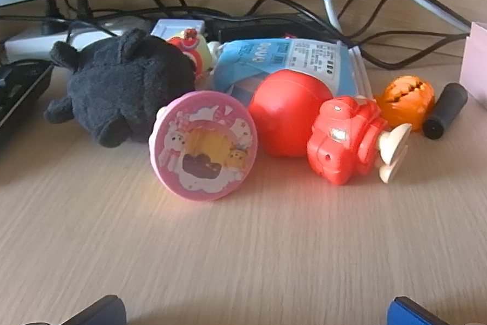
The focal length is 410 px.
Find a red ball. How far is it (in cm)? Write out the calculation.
Position in the image: (286, 112)
Edge pixels: (267, 153), (303, 73)
Apparent size = sqrt((303 - 267)**2 + (153 - 73)**2) = 88 px
Real size ~ 5.1 cm
Distance from the camera = focal length * real size / apparent size = 410 * 5.1 / 88 = 23.8 cm
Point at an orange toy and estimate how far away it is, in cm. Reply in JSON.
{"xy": [407, 98], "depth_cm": 27.0}
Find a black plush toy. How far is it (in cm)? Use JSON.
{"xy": [123, 86], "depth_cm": 23.4}
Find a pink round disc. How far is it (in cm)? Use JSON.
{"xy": [206, 144], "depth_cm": 20.4}
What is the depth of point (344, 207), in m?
0.21
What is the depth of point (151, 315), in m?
0.16
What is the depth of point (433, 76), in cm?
36.7
